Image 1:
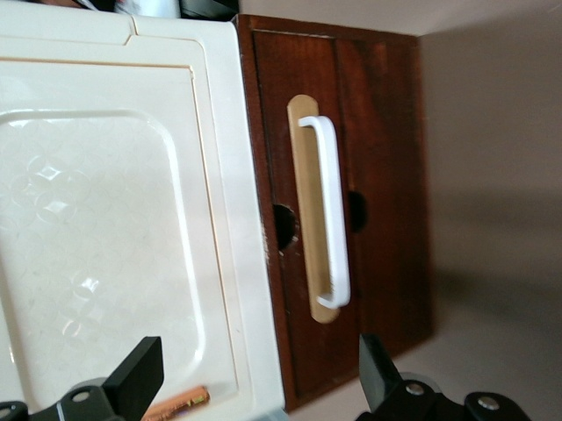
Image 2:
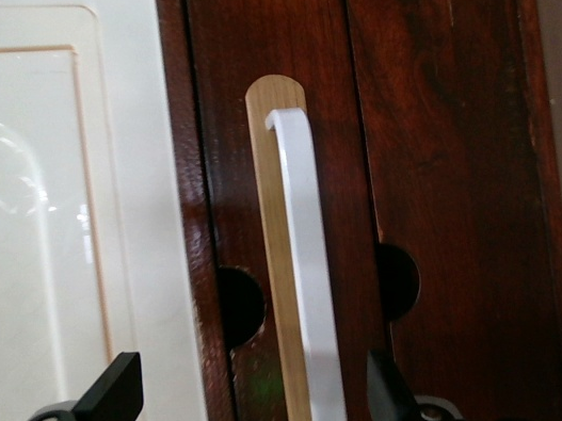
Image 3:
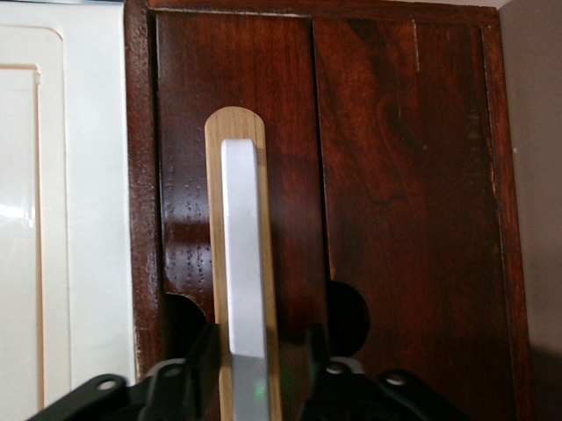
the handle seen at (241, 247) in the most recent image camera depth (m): 0.135
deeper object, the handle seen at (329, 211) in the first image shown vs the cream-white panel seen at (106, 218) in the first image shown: handle
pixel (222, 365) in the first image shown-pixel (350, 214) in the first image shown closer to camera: pixel (222, 365) in the first image shown
